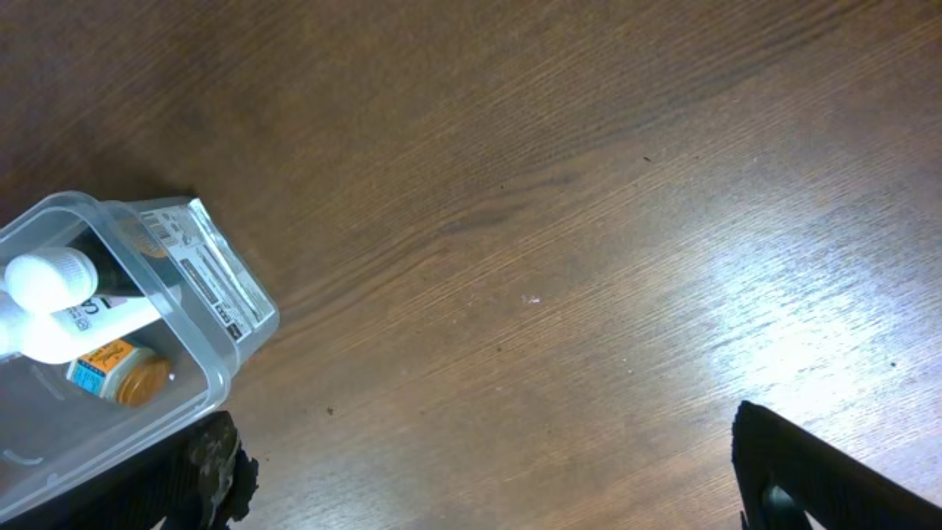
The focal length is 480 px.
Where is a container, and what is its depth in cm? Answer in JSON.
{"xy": [69, 433], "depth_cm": 39.0}
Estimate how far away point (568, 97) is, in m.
0.295
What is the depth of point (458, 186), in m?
0.314
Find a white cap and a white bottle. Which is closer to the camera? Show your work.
White cap: at (50, 274), depth ≈ 22.3 cm
White bottle: at (53, 337), depth ≈ 24.9 cm
Comparison: 22.3 < 24.9
Closer to the camera: white cap
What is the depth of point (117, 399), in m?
0.327
